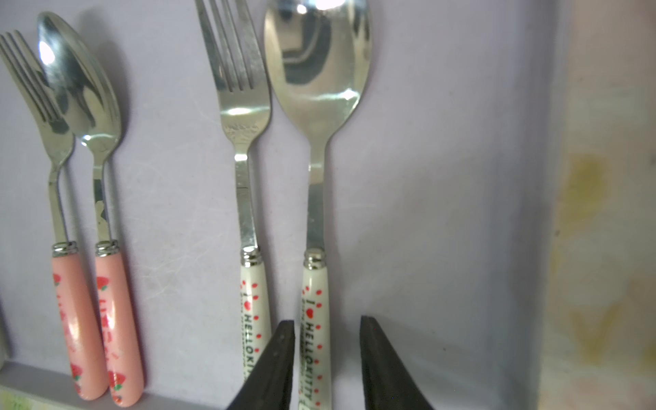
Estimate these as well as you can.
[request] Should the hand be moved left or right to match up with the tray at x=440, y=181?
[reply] Right
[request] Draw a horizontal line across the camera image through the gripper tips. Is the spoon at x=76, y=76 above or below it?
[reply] Above
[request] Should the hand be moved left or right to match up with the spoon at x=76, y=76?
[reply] Left
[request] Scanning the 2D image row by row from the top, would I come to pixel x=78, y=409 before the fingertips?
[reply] No
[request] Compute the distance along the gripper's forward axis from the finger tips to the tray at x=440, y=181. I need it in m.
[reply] 0.014 metres
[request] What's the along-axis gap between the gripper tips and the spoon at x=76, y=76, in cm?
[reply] 4.4 centimetres
